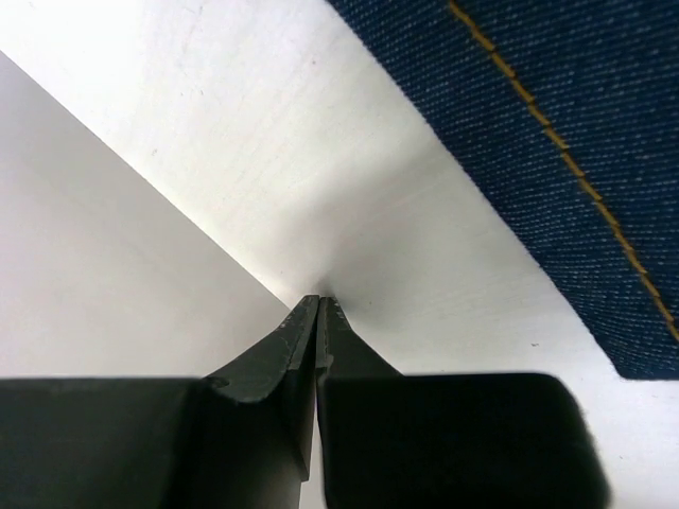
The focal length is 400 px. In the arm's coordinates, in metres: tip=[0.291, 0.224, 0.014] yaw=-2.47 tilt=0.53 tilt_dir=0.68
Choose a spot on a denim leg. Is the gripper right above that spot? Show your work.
Denim leg: pixel (562, 126)
Spot straight below the gripper: (328, 288)
Offset right in the image ~ 0.050 m
Offset up in the image ~ 0.088 m
Image right, in the arm's axes = (cos(yaw), sin(yaw)) = (cos(-2.47), sin(-2.47)) = (-0.783, -0.622)
Image up, in the arm's axes = (-sin(yaw), cos(yaw)) = (0.622, -0.783)
Move = offset right * image right + offset up * image up = 0.050 * (-0.783, -0.622) + 0.088 * (0.622, -0.783) = (0.016, -0.100) m
Goal = tip + move = (0.291, 0.224) + (0.016, -0.100) = (0.307, 0.124) m
Distance to move = sqrt(0.016**2 + (-0.100)**2) = 0.101 m
Lined up (within 0.02 m)? 0.101 >= 0.02, so no
